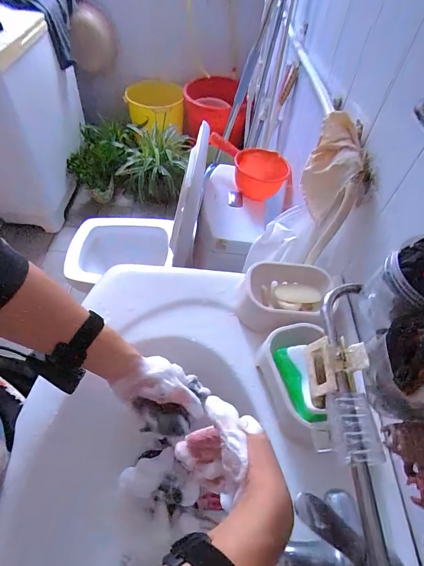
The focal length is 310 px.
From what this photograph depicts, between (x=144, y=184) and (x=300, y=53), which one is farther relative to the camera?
(x=144, y=184)

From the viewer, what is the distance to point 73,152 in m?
1.783

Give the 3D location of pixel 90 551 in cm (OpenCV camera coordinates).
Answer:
(-17.1, 37.7, 41.2)

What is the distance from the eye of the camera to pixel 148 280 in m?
0.576

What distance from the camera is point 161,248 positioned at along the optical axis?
4.319ft

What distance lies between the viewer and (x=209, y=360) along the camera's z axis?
0.511 m

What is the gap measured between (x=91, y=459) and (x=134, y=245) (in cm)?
94.6

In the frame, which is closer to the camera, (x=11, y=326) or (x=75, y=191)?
(x=11, y=326)

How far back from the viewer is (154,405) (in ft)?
1.326

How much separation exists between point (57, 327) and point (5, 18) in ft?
5.344

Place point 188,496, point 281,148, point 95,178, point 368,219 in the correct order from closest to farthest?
1. point 188,496
2. point 368,219
3. point 281,148
4. point 95,178

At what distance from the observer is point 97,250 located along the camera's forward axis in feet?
4.294

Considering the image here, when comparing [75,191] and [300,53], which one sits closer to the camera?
[300,53]

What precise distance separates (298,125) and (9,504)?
1.330m

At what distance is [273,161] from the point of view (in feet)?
3.412

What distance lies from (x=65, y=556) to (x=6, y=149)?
4.871ft

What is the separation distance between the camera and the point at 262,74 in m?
1.547

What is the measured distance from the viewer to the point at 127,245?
51.68 inches

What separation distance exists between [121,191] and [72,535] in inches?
70.01

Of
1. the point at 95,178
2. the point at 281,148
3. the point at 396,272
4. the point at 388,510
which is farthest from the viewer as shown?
the point at 95,178

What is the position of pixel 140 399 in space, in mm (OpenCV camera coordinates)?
(-96, 154, 404)

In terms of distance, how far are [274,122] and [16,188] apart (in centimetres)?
122.7

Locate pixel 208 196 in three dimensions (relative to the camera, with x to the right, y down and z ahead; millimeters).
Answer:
(-16, -306, 1140)
